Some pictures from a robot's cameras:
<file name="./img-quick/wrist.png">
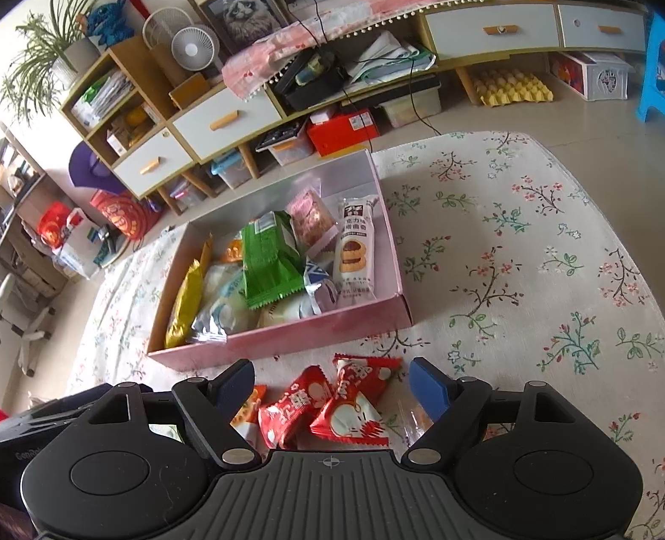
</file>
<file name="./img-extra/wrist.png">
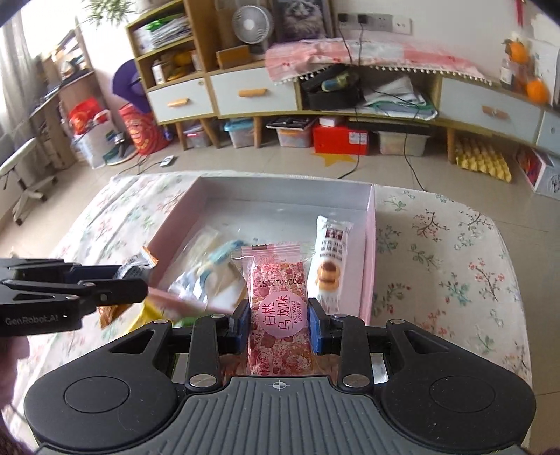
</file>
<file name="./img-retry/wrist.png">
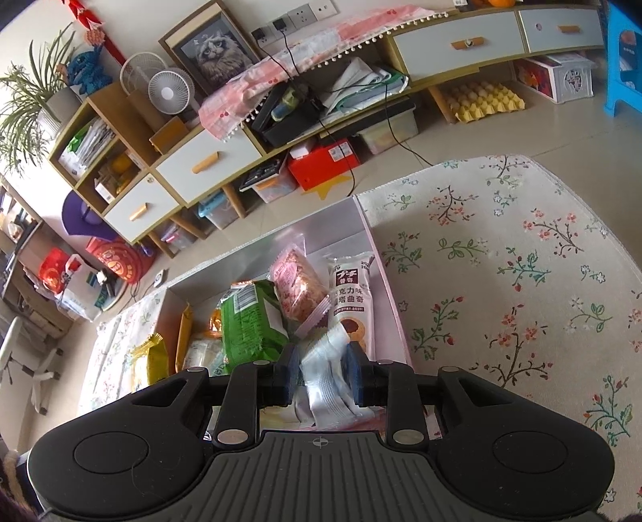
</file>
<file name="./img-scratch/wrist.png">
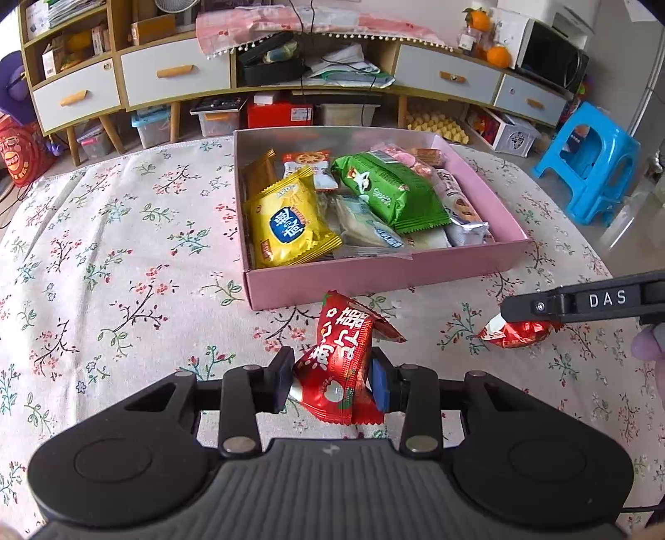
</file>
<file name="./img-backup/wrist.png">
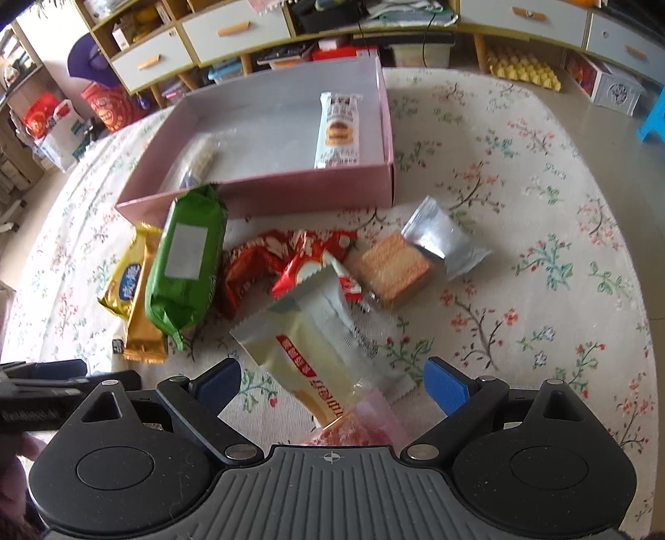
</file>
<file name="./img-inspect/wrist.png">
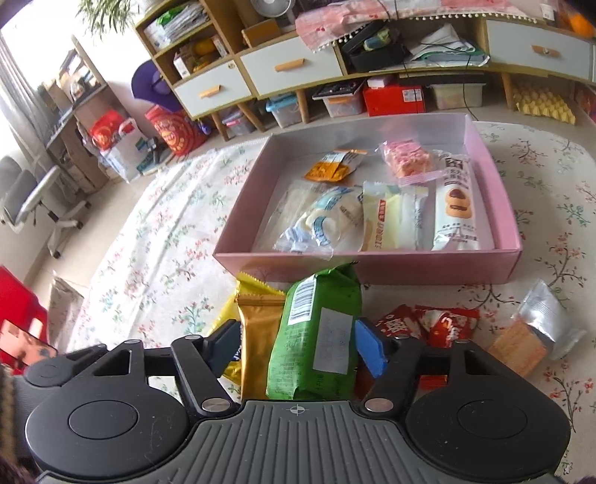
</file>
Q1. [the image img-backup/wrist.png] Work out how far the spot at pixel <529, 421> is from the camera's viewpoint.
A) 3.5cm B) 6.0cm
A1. B)

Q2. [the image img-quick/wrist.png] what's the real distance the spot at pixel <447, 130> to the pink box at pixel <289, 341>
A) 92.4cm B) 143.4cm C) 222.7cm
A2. A)

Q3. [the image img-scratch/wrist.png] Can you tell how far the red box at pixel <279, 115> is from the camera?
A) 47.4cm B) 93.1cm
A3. B)

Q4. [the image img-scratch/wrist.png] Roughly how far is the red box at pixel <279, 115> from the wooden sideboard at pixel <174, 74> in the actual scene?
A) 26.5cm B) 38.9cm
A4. B)

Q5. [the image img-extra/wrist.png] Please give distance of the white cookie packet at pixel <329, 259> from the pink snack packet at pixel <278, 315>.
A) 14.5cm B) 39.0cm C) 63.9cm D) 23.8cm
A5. A)

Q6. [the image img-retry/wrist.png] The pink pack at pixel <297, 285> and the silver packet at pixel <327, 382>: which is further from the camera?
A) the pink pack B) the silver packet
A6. A)

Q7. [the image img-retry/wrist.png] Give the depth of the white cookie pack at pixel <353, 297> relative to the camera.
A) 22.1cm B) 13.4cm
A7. A)

